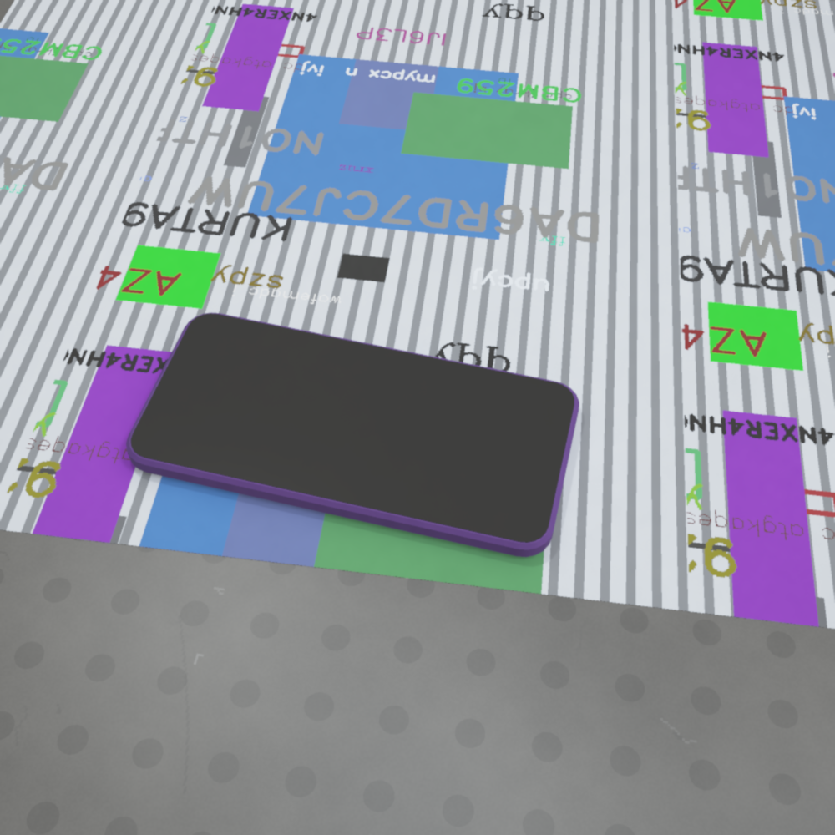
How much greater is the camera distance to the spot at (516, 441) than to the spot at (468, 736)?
2.3 inches
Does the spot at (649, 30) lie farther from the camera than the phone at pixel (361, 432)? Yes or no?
yes
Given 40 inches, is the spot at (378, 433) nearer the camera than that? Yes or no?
yes
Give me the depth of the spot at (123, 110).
20.8 inches
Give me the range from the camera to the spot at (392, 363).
16.6 inches
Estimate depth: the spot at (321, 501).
15.1 inches
